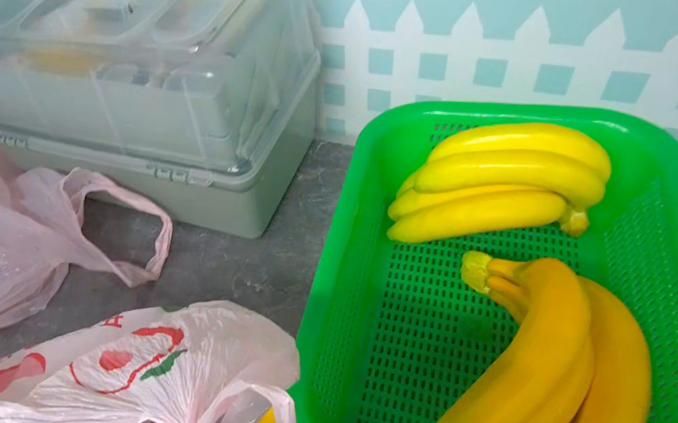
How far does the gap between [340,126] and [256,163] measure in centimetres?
25.4

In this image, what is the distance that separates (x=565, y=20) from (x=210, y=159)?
0.37m

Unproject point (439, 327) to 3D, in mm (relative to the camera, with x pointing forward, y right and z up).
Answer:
(467, 93, -106)

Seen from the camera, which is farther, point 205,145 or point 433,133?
point 433,133

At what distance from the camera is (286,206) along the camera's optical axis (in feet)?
1.91

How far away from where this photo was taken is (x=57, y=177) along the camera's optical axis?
0.52 m

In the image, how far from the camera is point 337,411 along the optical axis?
1.300ft

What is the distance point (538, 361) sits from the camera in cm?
33.4

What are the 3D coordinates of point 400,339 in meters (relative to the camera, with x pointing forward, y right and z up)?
(0.455, 0.055, -0.116)

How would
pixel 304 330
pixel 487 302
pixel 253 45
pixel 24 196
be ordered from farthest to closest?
pixel 24 196 → pixel 487 302 → pixel 253 45 → pixel 304 330

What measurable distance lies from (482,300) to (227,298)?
258 millimetres

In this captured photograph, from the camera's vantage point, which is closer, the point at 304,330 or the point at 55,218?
the point at 304,330

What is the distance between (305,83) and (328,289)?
254 mm

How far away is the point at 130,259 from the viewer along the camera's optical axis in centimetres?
53.0

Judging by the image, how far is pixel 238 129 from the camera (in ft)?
1.44

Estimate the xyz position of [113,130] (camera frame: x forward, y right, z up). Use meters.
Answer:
(0.470, -0.243, 0.083)

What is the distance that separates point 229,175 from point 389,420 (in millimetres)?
263

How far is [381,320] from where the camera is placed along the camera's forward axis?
0.47m

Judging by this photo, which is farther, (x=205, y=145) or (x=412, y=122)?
(x=412, y=122)

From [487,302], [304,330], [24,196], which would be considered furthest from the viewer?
[24,196]

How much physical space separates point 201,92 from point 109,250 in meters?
0.26

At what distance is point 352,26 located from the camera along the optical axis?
59.6 cm

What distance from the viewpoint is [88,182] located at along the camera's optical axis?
0.51 m
